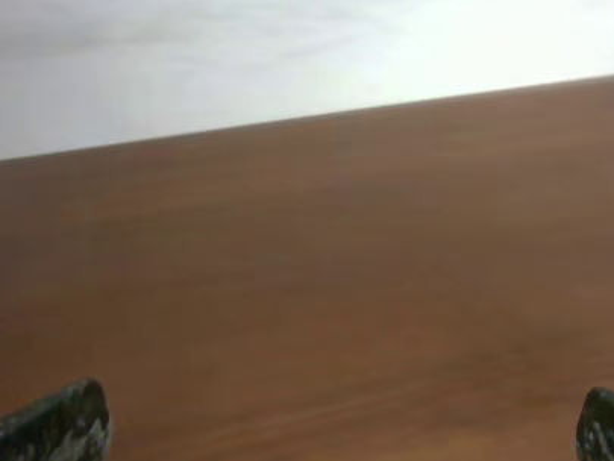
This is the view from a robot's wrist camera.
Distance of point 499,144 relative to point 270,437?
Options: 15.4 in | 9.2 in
15.4 in
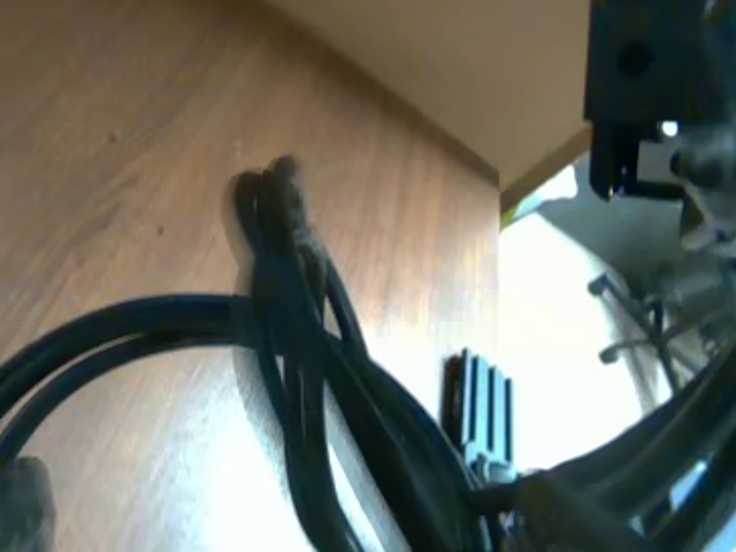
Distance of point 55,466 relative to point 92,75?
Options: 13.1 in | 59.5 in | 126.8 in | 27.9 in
13.1 in
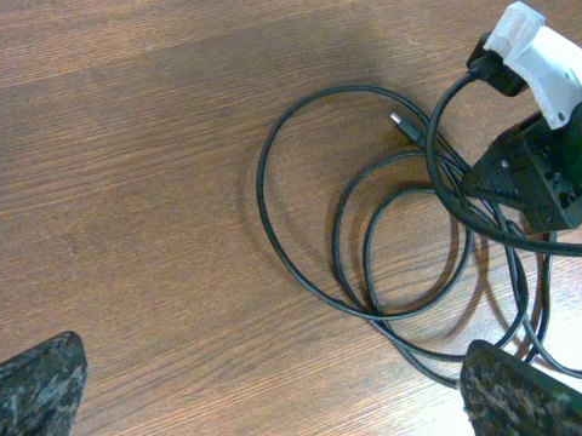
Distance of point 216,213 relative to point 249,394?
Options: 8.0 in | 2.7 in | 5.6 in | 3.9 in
5.6 in
